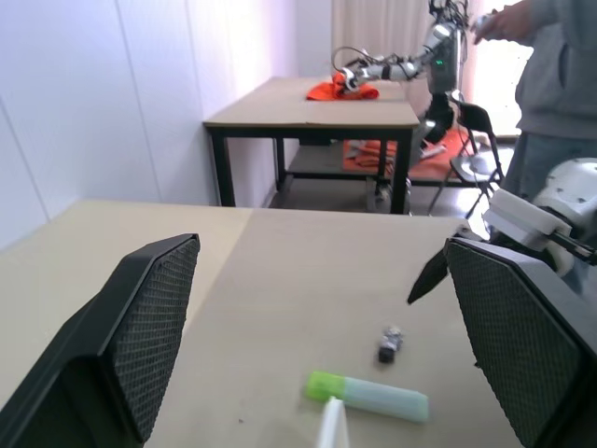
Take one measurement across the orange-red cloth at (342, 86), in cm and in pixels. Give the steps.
True size ≈ 8.6 cm
Edges: (342, 75), (342, 99)
Size in the image = 99 - 75 = 24 px
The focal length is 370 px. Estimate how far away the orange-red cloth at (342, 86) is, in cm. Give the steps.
Distance from the camera = focal length · true size / size in the image = 370 · 8.6 / 24 = 132.6 cm
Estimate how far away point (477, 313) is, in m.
0.087
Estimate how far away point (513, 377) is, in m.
0.072
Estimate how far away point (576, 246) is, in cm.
26.3
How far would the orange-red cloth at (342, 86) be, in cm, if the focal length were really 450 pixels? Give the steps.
Distance from the camera = focal length · true size / size in the image = 450 · 8.6 / 24 = 161.2 cm
